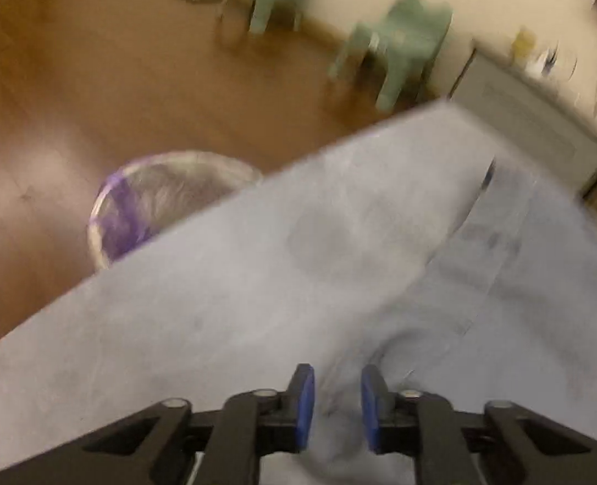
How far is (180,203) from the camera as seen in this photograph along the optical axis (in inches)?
23.08

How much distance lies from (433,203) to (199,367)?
288 millimetres

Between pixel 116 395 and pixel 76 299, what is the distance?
6.6 cm

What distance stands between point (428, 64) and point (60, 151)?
143.9 centimetres

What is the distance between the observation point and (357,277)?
11.98 inches

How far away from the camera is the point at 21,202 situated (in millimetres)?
814

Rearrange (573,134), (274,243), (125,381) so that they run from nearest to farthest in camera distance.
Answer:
(125,381) → (274,243) → (573,134)

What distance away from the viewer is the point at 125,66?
4.345 feet

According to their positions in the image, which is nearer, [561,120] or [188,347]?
[188,347]

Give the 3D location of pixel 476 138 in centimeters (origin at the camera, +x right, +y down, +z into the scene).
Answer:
(26.2, -16.1, 56.2)

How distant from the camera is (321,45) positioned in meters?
1.93

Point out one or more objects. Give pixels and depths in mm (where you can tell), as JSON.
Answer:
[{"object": "long low cabinet", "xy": [528, 128], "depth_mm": 1270}, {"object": "brown wooden floor", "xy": [6, 73]}]

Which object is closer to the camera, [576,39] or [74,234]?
[74,234]

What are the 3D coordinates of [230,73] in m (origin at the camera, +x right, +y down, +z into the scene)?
(-0.266, -0.642, 1.463)

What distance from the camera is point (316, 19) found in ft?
6.45

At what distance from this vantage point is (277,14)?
2.00 meters

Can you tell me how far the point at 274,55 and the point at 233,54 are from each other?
188mm

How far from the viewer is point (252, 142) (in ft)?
3.92
